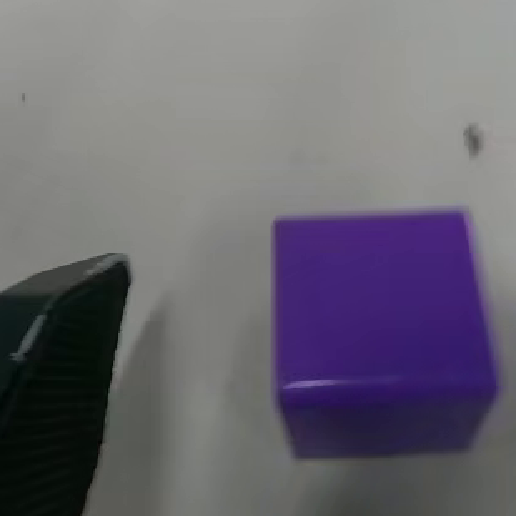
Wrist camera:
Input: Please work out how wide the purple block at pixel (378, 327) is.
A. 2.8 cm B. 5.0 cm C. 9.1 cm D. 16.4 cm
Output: A
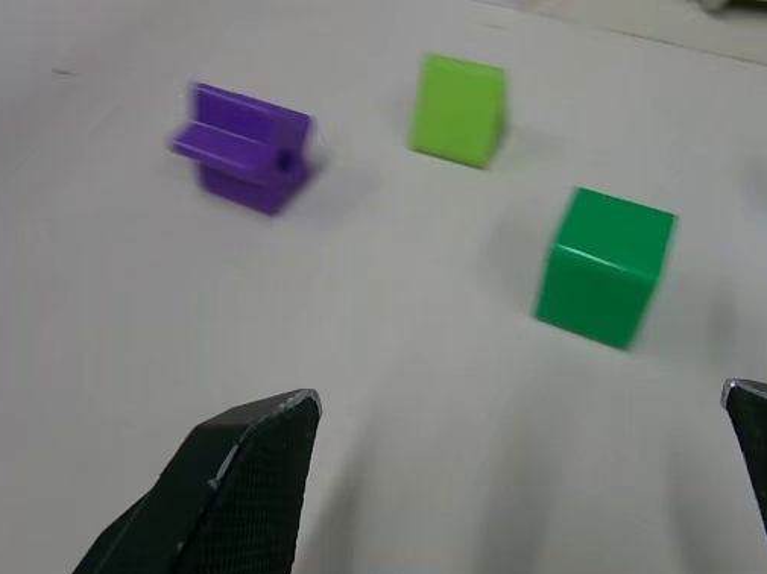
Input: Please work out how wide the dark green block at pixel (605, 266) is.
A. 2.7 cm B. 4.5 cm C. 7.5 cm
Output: A
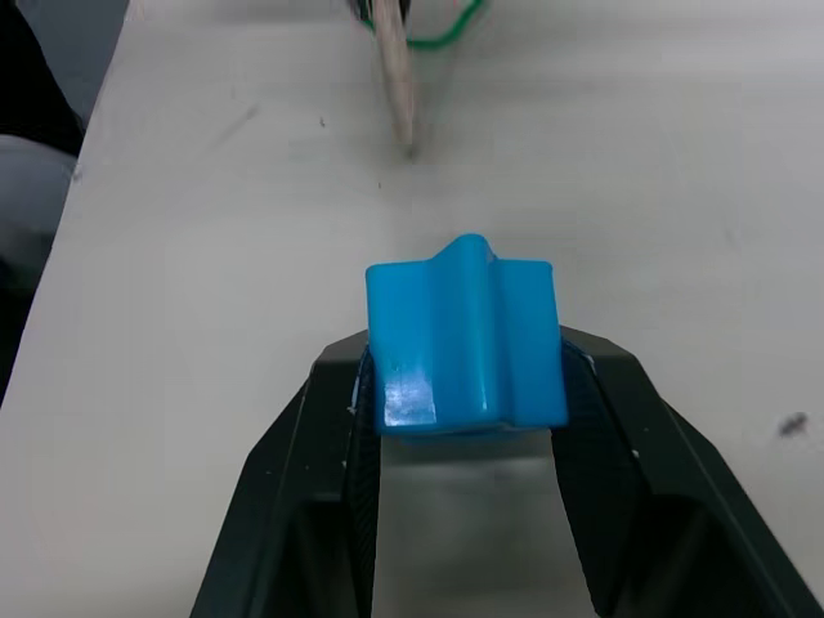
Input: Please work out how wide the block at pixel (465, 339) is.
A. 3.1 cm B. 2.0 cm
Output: A
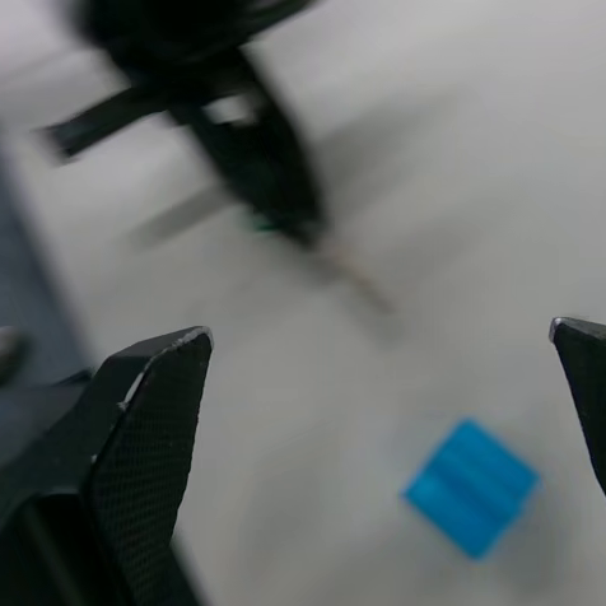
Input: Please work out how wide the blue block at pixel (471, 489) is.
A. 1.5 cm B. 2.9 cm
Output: B
